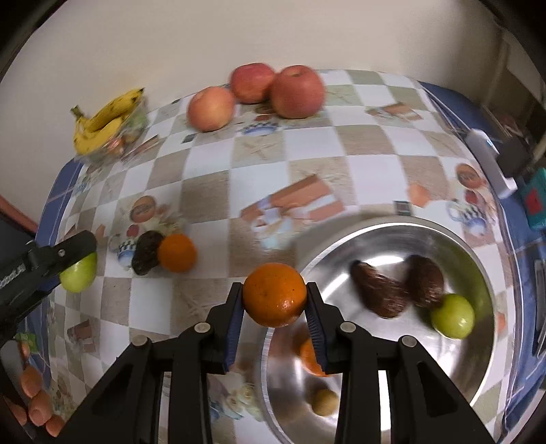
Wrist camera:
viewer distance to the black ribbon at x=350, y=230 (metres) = can't see any black ribbon
estimated depth of the spot at x=298, y=123 (metres) = 0.251
can see the dark fruit = yes
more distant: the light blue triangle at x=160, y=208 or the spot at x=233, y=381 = light blue triangle not found
